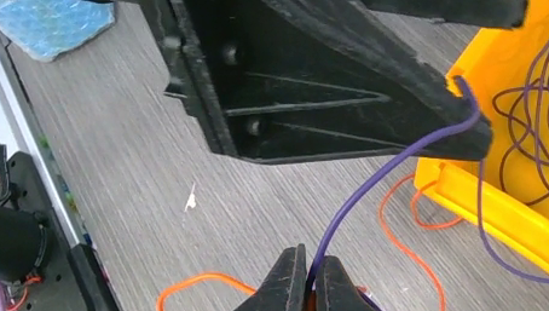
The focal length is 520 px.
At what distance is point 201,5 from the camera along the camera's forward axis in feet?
0.427

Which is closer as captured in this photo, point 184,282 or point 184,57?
point 184,57

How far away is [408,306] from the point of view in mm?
312

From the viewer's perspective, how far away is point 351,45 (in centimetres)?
13.0

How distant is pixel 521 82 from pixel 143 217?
1.000 ft

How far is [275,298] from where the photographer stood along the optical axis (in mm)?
102

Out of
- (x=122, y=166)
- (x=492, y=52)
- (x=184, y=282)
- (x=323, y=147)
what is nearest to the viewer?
(x=323, y=147)

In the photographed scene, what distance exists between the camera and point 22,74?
0.585 meters

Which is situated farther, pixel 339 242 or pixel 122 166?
pixel 122 166

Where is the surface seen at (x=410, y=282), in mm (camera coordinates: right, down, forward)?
(85, 79, 316)

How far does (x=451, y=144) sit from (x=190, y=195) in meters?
0.297

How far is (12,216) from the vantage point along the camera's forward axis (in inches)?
17.74

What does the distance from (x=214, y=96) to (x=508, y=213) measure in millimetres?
184

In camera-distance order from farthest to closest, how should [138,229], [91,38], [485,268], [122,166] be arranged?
1. [91,38]
2. [122,166]
3. [138,229]
4. [485,268]

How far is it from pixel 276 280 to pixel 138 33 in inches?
17.32

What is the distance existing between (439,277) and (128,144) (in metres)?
0.294

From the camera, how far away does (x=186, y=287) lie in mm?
398

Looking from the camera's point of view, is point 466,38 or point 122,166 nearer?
point 466,38

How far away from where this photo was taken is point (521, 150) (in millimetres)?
301

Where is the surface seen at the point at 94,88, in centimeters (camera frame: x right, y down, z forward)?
(-16.9, -6.2, 51.9)

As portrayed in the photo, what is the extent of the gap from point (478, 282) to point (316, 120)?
7.46 inches

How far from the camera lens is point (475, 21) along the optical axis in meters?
0.187

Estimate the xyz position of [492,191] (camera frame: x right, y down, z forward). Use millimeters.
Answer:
(115, 19, 266)
